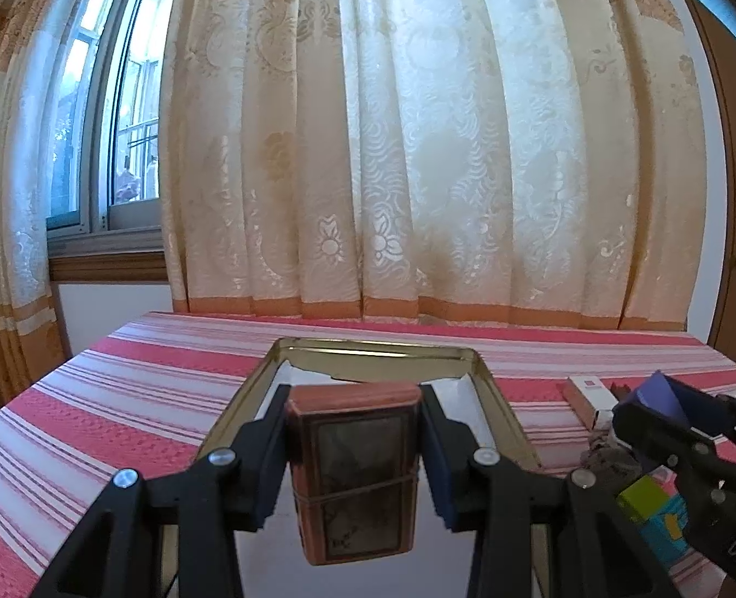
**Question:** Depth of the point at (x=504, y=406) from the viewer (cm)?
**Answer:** 22.5

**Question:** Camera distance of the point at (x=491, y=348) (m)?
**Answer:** 0.449

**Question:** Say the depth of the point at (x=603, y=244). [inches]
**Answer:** 19.2

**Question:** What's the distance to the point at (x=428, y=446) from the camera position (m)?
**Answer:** 0.092

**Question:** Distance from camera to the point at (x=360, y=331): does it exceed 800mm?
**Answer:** No.

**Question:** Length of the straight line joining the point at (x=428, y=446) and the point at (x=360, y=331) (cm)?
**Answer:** 40.3

